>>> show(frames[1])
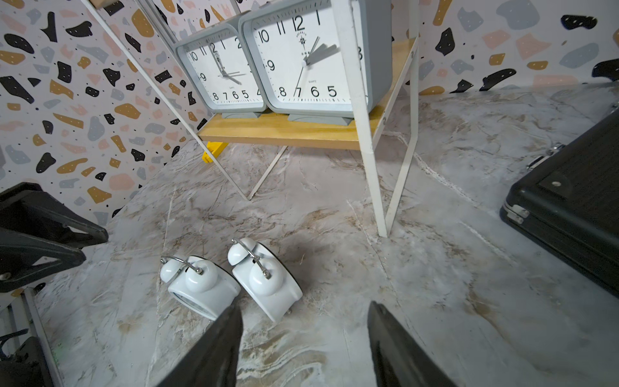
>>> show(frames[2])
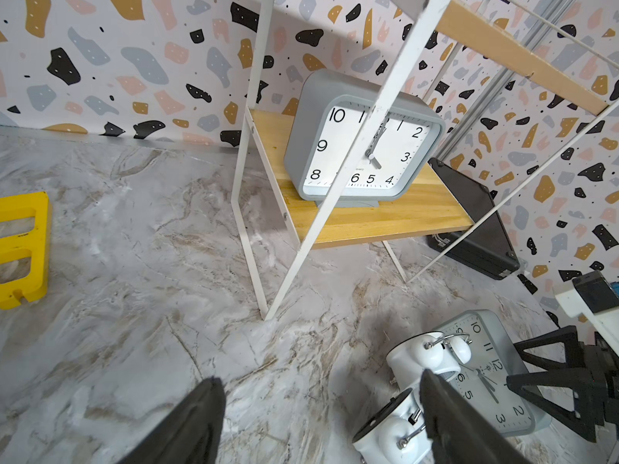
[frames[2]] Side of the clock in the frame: right.
